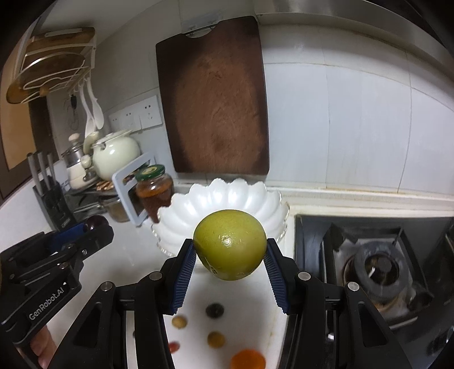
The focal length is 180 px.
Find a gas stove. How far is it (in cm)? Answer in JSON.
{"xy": [331, 253], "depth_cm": 24.2}
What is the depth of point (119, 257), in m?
0.350
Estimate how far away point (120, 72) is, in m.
0.388
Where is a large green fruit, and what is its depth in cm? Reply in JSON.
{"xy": [229, 238], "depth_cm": 9.6}
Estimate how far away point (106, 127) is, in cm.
51.9
